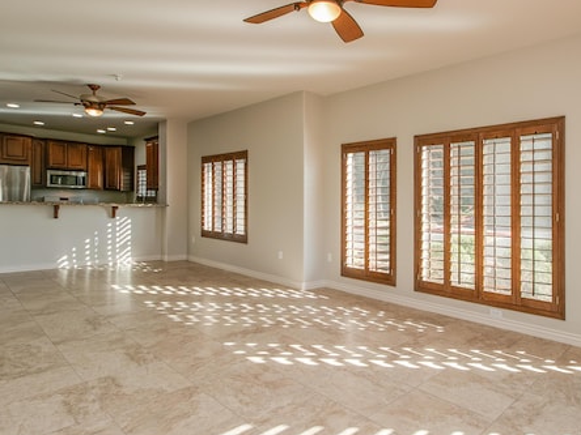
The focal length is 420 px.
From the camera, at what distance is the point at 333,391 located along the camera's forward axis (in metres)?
2.77

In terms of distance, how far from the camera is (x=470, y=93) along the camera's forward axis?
419cm

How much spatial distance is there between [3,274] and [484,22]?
7360 millimetres

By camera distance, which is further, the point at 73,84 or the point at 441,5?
the point at 73,84

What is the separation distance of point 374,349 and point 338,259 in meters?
2.28

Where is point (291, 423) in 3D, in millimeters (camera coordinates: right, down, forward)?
(11, 1148, 2383)

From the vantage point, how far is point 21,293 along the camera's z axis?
5.60 metres

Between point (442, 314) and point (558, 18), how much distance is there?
9.82 feet

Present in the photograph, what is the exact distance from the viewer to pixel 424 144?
459cm

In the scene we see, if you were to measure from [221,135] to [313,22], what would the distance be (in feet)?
13.6

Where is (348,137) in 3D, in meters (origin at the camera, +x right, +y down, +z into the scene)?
(0.79, -1.07, 5.51)

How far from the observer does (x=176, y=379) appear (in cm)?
299

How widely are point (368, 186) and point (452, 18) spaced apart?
93.4 inches

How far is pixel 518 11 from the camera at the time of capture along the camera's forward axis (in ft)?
10.0

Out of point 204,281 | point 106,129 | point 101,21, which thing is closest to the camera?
point 101,21

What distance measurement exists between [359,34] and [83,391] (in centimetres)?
303

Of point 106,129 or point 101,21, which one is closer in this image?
point 101,21

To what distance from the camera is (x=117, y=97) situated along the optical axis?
6406mm

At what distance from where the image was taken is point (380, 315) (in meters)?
4.48

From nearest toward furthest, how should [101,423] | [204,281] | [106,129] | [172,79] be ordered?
[101,423] → [172,79] → [204,281] → [106,129]

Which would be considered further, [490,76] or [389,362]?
[490,76]

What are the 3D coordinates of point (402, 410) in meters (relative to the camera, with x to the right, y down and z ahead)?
(0.67, 1.15, 2.50)

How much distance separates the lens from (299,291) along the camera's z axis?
222 inches
